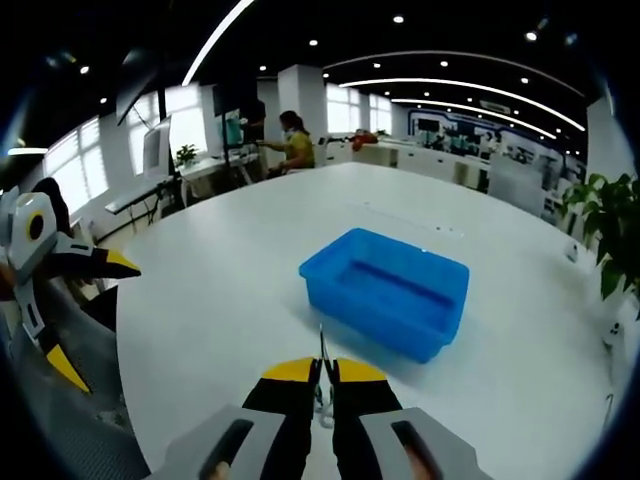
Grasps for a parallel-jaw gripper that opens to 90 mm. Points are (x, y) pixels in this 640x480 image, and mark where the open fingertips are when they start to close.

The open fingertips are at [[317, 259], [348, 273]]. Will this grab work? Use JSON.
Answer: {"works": true}

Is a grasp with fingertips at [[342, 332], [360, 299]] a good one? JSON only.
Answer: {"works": true}

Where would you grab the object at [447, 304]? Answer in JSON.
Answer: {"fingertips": [[442, 310], [465, 315]]}

